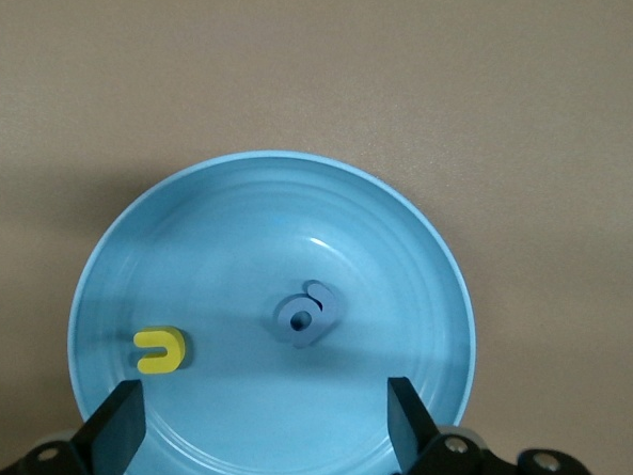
- How far to the left or right of where the gripper is pointing is the blue plate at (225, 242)? Report lengths in m. Return JSON. Count right as positive.
- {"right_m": -0.023}
- How far must you still advance to be level with the blue plate? Report lengths in m. Return JSON.
- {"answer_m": 0.053}
- From what the wrist cam shows, up or down to be dead-on the blue plate? Return JSON.
- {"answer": "up"}
